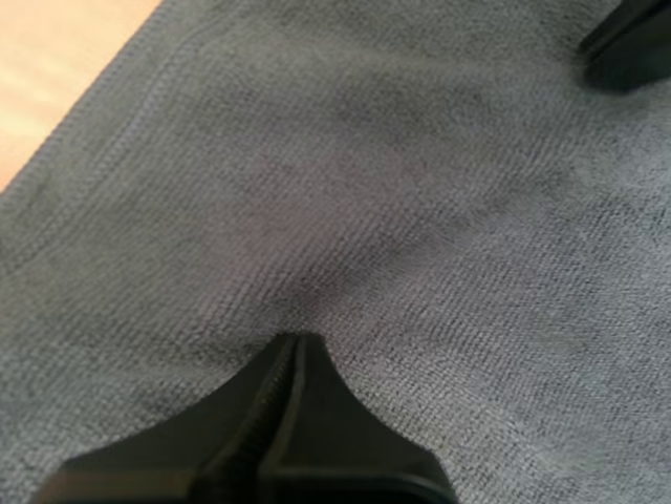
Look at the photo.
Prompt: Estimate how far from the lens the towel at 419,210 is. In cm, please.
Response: The depth is 13.2 cm.

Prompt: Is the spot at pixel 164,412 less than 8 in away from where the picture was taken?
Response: Yes

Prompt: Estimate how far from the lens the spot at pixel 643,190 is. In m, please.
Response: Around 0.148 m.

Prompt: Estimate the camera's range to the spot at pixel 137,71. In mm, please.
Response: Maybe 116 mm.

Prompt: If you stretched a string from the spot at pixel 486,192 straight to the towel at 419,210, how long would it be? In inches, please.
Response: 1.0 in or so.

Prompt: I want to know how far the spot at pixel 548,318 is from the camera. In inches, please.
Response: It's roughly 5.5 in from the lens.

